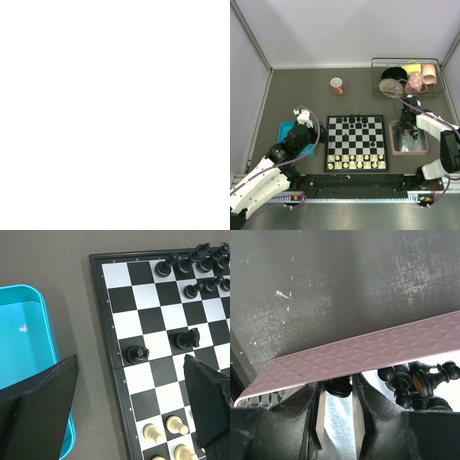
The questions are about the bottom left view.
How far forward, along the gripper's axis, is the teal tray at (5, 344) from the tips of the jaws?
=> 68 mm.
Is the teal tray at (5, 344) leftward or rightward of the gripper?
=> Left.
